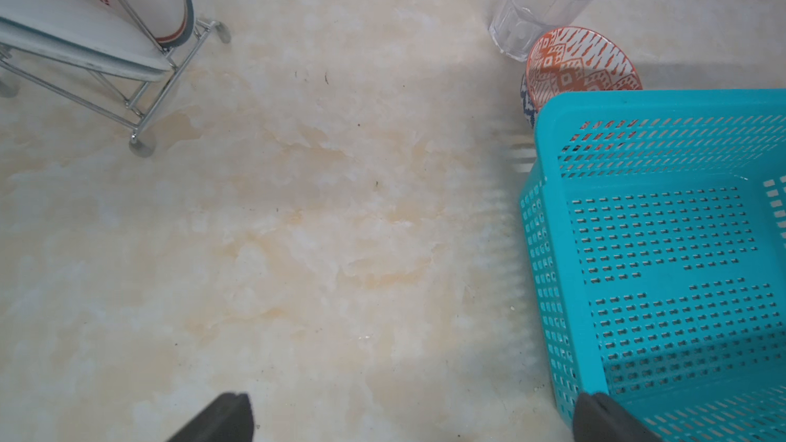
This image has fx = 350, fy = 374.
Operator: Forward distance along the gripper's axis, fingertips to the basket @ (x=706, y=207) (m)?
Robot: 0.261 meters or so.
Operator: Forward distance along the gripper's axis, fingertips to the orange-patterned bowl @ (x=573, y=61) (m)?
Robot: 0.292 meters or so.
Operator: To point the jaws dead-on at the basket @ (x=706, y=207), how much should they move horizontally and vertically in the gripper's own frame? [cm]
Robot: Move the gripper 31.8 centimeters right and 8.4 centimeters down.
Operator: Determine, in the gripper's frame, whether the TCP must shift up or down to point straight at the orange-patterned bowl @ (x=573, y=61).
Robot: It's up.
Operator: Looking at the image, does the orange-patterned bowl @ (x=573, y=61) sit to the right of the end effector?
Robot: yes
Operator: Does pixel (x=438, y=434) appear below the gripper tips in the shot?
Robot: Yes.
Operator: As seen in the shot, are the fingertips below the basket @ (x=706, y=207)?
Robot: Yes.
